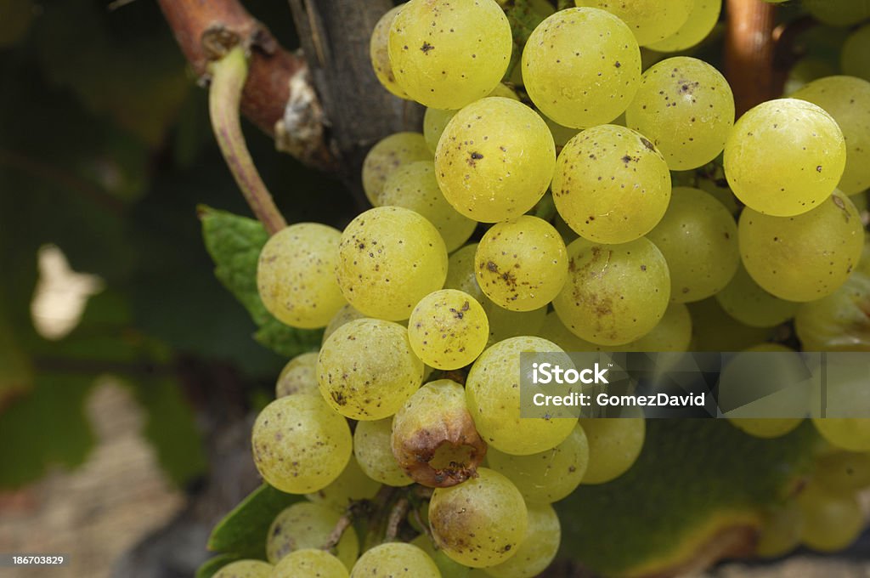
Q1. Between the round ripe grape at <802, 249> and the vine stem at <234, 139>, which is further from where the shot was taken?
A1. The more distant is the vine stem.

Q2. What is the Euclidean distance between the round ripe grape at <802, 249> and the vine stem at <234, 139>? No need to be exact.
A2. Straight line: 0.08 meters.

